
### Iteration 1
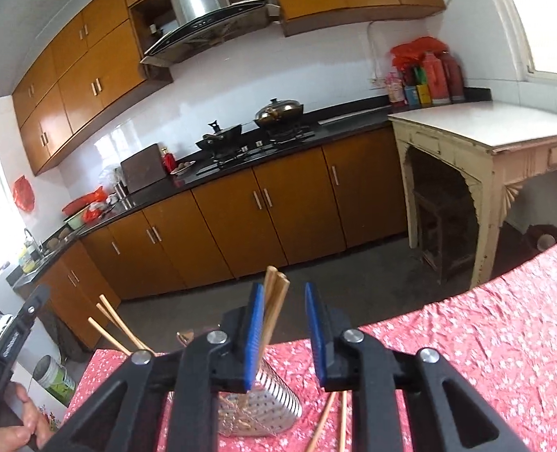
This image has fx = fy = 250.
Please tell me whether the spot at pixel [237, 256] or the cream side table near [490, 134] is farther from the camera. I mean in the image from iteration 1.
the spot at pixel [237, 256]

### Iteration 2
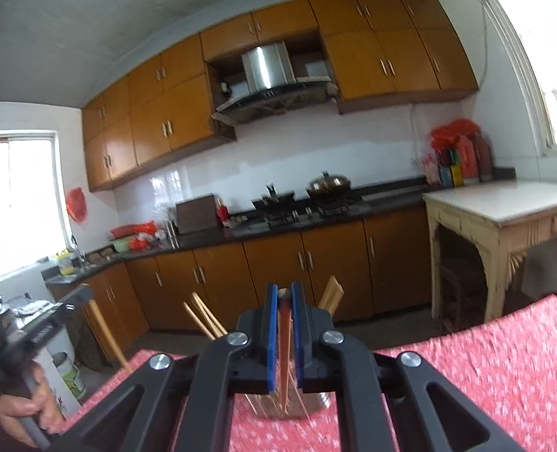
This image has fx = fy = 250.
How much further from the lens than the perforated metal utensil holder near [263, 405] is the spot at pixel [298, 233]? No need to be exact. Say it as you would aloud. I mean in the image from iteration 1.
one hundred twenty-three centimetres

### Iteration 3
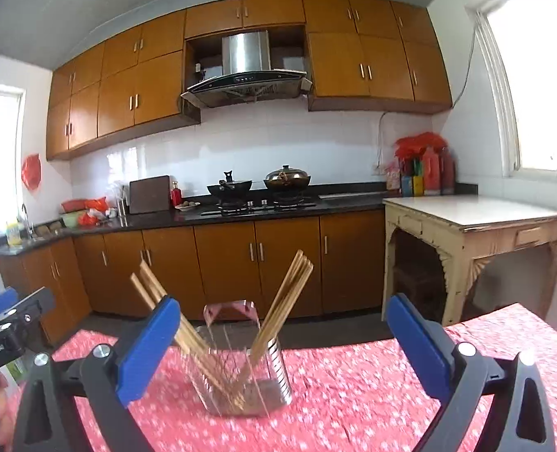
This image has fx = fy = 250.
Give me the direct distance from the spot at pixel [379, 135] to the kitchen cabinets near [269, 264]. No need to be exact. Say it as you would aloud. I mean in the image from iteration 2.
one hundred thirty-one centimetres
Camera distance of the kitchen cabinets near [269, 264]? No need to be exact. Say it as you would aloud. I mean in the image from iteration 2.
one hundred fifty-eight centimetres
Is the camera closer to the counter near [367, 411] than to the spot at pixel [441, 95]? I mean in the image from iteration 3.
yes
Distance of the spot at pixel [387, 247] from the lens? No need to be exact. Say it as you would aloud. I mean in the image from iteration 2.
one hundred forty centimetres
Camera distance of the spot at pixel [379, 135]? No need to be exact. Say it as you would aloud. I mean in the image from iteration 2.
one hundred seventy-nine centimetres
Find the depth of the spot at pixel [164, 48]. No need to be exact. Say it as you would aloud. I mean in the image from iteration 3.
one hundred forty-one centimetres
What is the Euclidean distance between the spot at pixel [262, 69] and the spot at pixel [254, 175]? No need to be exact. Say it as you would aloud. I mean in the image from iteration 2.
eighty-seven centimetres
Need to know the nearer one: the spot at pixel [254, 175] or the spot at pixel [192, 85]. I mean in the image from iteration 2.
the spot at pixel [192, 85]
